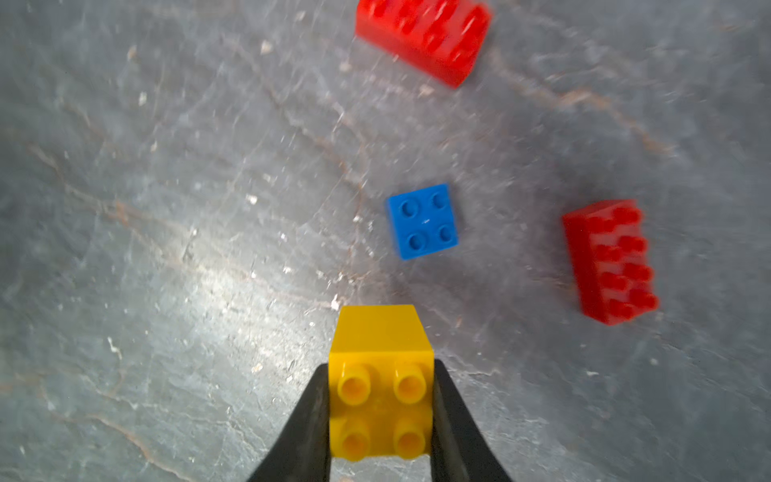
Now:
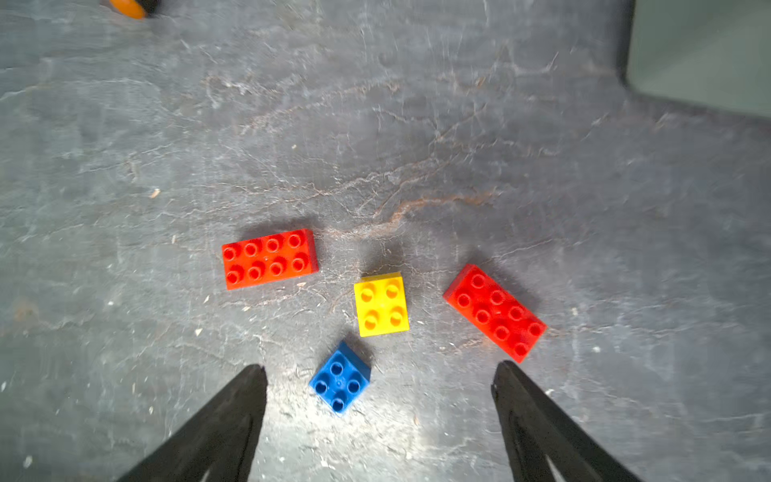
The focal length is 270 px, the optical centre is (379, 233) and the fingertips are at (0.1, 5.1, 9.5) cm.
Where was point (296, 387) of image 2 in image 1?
[351, 201]
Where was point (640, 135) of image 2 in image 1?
out of view
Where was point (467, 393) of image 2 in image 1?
[523, 327]
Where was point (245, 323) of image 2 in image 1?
[333, 82]
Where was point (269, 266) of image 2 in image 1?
[414, 35]
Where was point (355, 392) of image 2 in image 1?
[444, 241]
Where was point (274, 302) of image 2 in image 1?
[383, 86]
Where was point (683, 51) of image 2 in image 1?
out of view
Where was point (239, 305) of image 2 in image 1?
[338, 57]
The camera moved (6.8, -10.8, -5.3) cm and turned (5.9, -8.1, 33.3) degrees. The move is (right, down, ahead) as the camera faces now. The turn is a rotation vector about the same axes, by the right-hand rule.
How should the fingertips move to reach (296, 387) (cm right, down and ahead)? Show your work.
In image 1: (351, 201)
Lens distortion: small, but non-square pixels can throw off triangulation
Depth ≈ 21.0 cm
Right of the camera ≈ -6.5 cm
Down from the camera ≈ 11.2 cm
Offset = (right, down, depth) - fingertips = (-6.5, 11.2, 21.0) - (0.1, 5.1, 9.5) = (-6.6, 6.1, 11.5) cm
Between the fingers? no
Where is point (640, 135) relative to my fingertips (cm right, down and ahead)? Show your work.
In image 1: out of view, so can't triangulate
Depth ≈ 21.3 cm
Right of the camera ≈ 20.6 cm
Down from the camera ≈ -7.2 cm
Offset = (right, down, depth) - fingertips = (20.6, -7.2, 21.3) - (0.1, 5.1, 9.5) = (20.5, -12.3, 11.8) cm
Between the fingers? no
